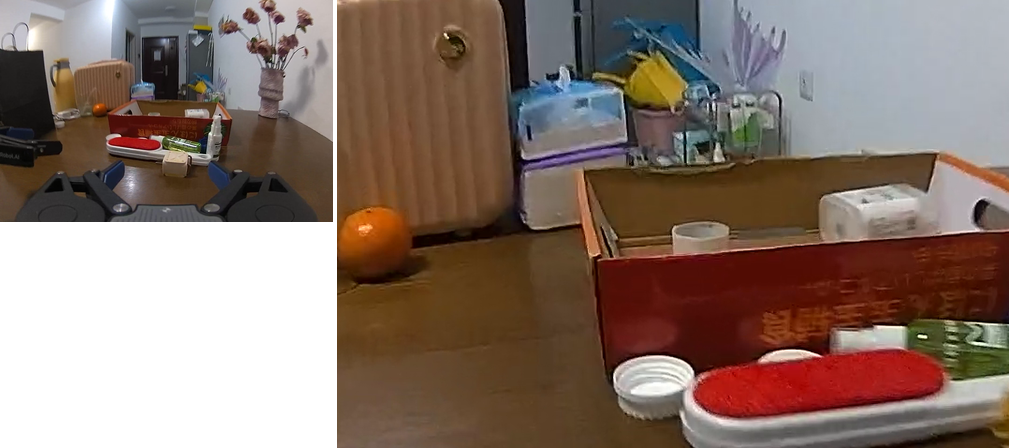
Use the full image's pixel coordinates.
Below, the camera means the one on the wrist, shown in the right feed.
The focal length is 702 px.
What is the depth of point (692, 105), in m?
2.42
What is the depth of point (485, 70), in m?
0.57
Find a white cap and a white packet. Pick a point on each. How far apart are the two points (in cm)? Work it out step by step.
White cap: at (652, 385), depth ≈ 35.1 cm
White packet: at (879, 212), depth ≈ 54.1 cm
Difference in the image plane ≈ 20.2 cm
Depth difference = 54.1 - 35.1 = 19.0 cm
Distance = √(difference in the image plane² + depth difference²) = √(20.2² + 19.0²) = 27.7 cm
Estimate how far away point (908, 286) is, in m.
0.39
